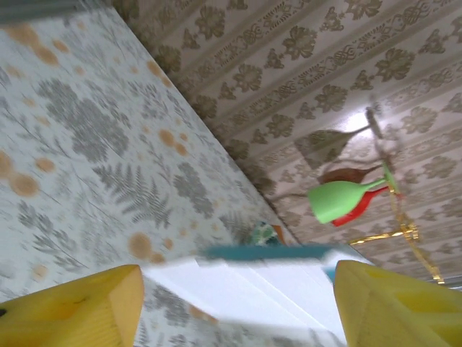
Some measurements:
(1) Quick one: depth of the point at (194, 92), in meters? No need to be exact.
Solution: 0.70 m.
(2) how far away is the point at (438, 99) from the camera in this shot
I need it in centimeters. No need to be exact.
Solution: It's about 58 cm away.
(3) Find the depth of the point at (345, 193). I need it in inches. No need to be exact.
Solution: The point at (345, 193) sits about 23 in away.
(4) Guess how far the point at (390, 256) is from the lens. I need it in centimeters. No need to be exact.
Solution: The camera is 86 cm from the point at (390, 256).
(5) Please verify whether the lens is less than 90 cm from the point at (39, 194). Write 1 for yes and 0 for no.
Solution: 1
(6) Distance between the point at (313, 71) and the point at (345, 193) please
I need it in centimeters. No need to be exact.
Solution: It comes to 27 cm.
